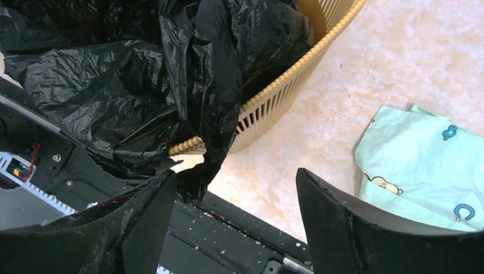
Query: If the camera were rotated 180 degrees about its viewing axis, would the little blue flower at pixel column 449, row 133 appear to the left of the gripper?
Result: yes
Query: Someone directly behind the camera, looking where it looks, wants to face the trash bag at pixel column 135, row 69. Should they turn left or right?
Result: left
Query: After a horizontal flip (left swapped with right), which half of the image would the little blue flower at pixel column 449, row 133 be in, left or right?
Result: left
